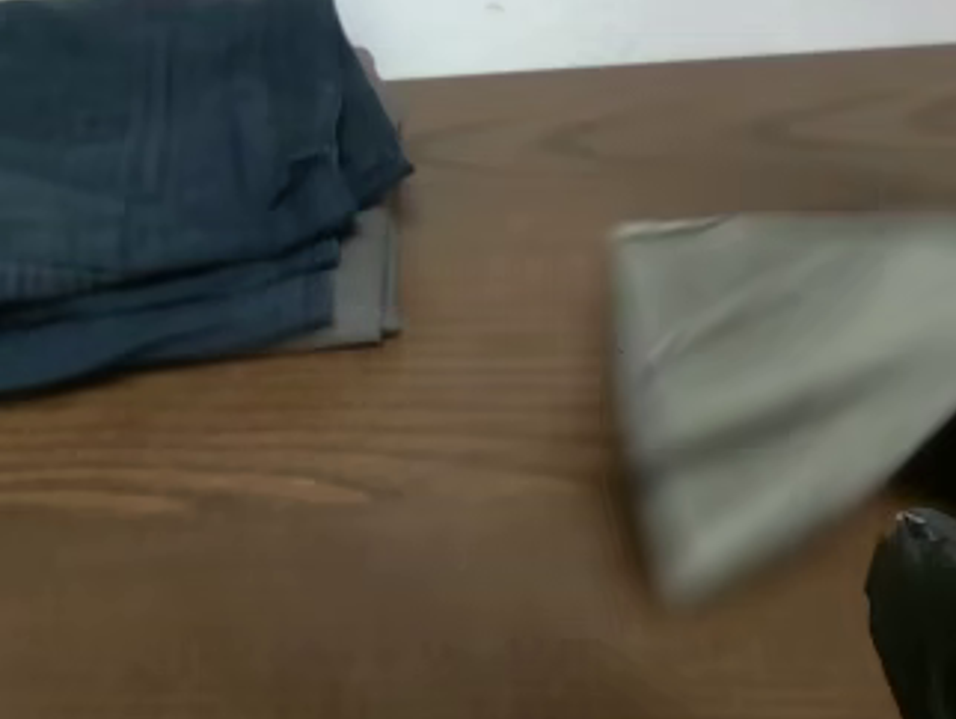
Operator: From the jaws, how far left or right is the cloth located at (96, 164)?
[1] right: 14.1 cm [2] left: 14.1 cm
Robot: [2] left: 14.1 cm
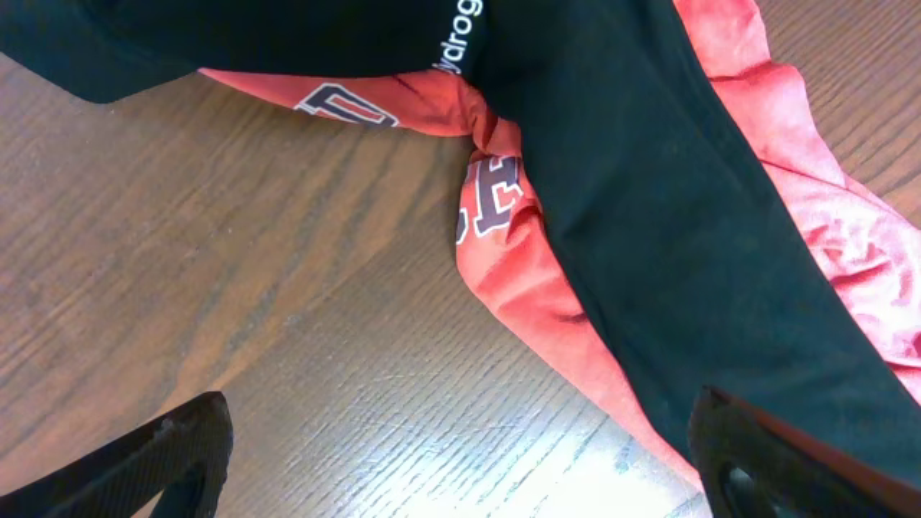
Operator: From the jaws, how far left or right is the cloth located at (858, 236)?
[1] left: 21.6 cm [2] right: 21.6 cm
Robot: [2] right: 21.6 cm
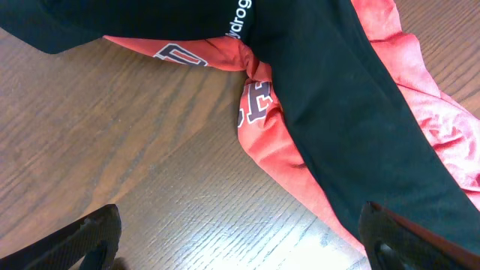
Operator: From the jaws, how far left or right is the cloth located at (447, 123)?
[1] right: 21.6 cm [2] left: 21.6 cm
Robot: [1] right: 21.6 cm
